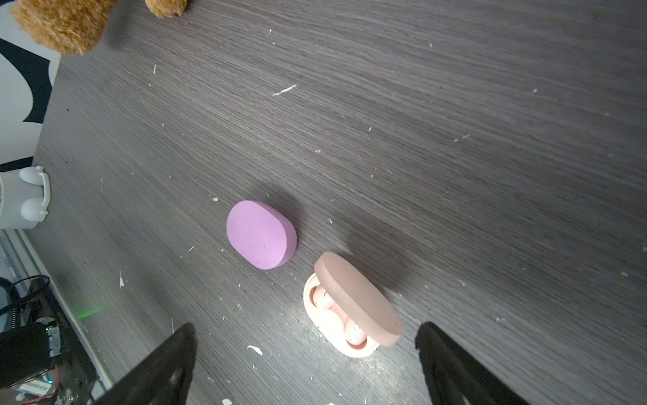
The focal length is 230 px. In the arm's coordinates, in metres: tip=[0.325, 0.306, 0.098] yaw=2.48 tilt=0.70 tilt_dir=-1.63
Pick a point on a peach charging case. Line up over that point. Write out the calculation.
Peach charging case: at (360, 301)
Spot straight below the gripper: (354, 286)
Error right in the image: about 0.016 m
Error up in the image: about 0.006 m (measured in the arm's xy plane; from this camera angle, the point appears below the landing spot)
Image right, in the arm's axes = (cos(yaw), sin(yaw)) = (cos(2.48), sin(2.48)) = (-0.789, 0.614)
Image up, in the arm's axes = (-sin(yaw), cos(yaw)) = (-0.614, -0.789)
Move = error right * image right + error up * image up = 0.016 * (-0.789, 0.614) + 0.006 * (-0.614, -0.789) = (-0.016, 0.005) m
Target = tip + move = (0.325, 0.306) + (-0.016, 0.005) = (0.309, 0.311) m
Distance to move = sqrt((-0.016)^2 + 0.005^2) = 0.017 m
Lined up before the move (within 0.02 m)? 0.017 < 0.02, so yes
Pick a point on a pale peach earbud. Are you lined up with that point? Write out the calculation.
Pale peach earbud: at (358, 338)
Spot straight below the gripper: (354, 286)
Error right in the image: about 0.007 m
Error up in the image: about -0.025 m
Image right, in the arm's axes = (cos(yaw), sin(yaw)) = (cos(2.48), sin(2.48)) = (-0.789, 0.614)
Image up, in the arm's axes = (-sin(yaw), cos(yaw)) = (-0.614, -0.789)
Move = error right * image right + error up * image up = 0.007 * (-0.789, 0.614) + (-0.025) * (-0.614, -0.789) = (0.010, 0.024) m
Target = tip + move = (0.325, 0.306) + (0.010, 0.024) = (0.335, 0.330) m
Distance to move = sqrt(0.010^2 + 0.024^2) = 0.026 m
Lined up (within 0.02 m)? 0.026 >= 0.02, so no
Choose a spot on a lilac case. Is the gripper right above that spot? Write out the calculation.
Lilac case: at (261, 234)
Spot straight below the gripper: (354, 286)
Error right in the image: about -0.063 m
Error up in the image: about 0.037 m
Image right, in the arm's axes = (cos(yaw), sin(yaw)) = (cos(2.48), sin(2.48)) = (-0.789, 0.614)
Image up, in the arm's axes = (-sin(yaw), cos(yaw)) = (-0.614, -0.789)
Move = error right * image right + error up * image up = -0.063 * (-0.789, 0.614) + 0.037 * (-0.614, -0.789) = (0.027, -0.068) m
Target = tip + move = (0.325, 0.306) + (0.027, -0.068) = (0.352, 0.238) m
Distance to move = sqrt(0.027^2 + (-0.068)^2) = 0.073 m
Lined up (within 0.02 m)? 0.073 >= 0.02, so no
